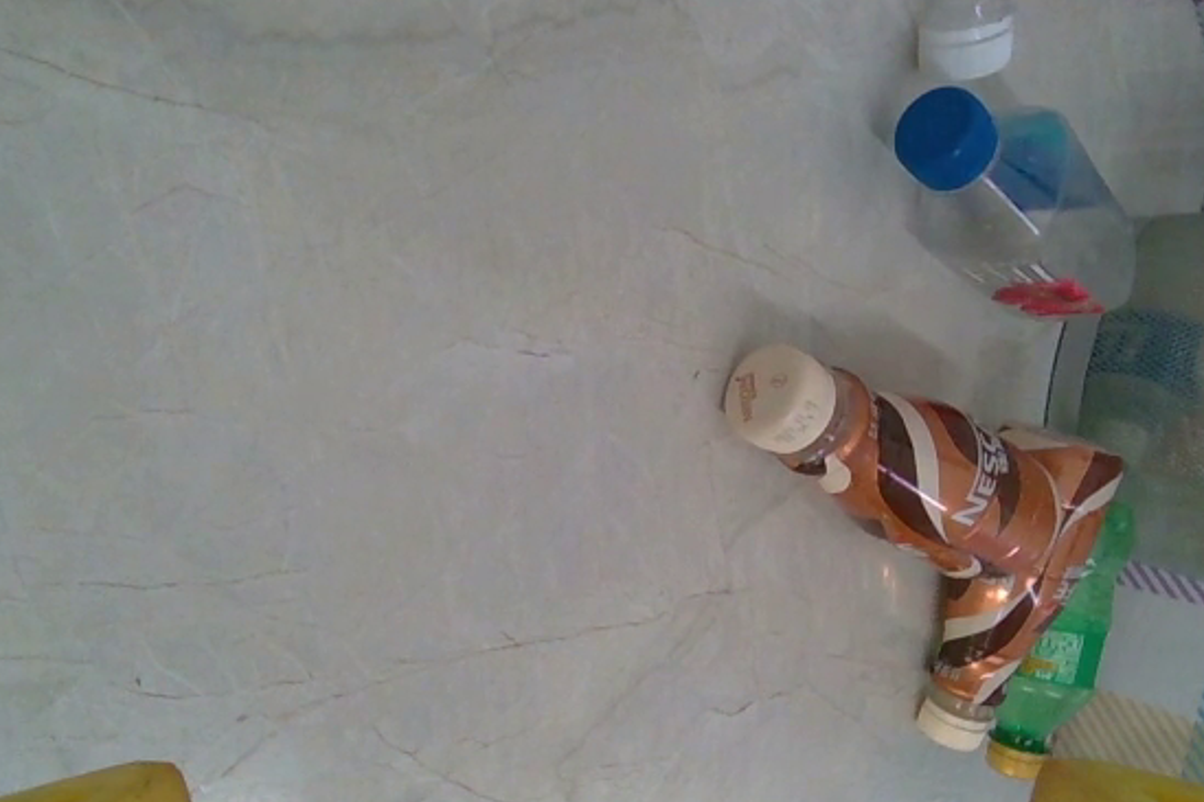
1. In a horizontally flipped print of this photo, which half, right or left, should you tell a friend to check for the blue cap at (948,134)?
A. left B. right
A
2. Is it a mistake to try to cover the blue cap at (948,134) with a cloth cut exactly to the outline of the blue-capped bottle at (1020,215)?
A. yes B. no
B
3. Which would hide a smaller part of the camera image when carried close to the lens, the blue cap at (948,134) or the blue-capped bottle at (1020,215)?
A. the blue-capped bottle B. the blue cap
B
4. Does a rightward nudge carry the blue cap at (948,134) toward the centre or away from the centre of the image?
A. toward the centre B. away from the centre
B
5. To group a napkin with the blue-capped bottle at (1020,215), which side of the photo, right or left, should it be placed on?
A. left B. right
B
